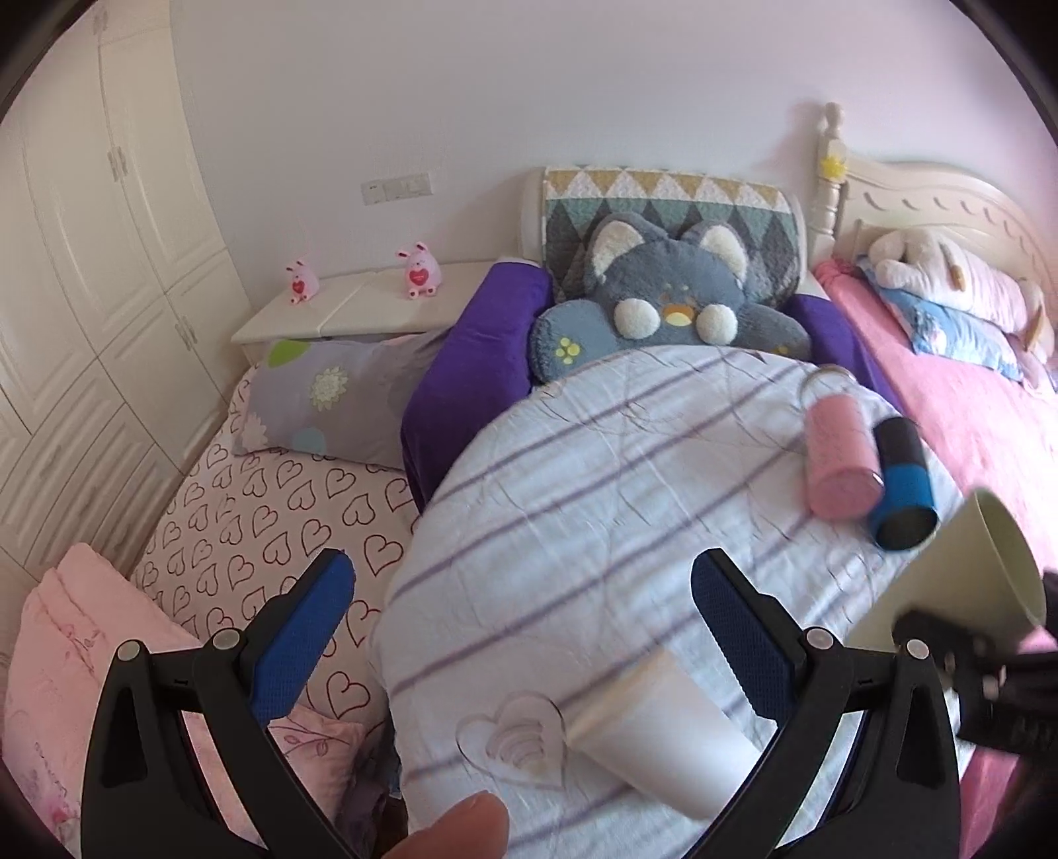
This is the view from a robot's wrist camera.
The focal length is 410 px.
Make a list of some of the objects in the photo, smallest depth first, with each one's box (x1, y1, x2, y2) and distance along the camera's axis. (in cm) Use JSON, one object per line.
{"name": "white cup", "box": [566, 649, 760, 820], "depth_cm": 14.1}
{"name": "pink bottle", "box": [799, 365, 883, 521], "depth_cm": 22.9}
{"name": "gray cat plush", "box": [530, 213, 811, 383], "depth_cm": 80.6}
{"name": "gray floral pillow", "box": [233, 330, 448, 469], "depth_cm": 92.6}
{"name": "pink rabbit figurine", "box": [397, 242, 442, 299], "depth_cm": 110.0}
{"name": "pink rabbit figurine", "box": [286, 260, 320, 305], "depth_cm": 126.4}

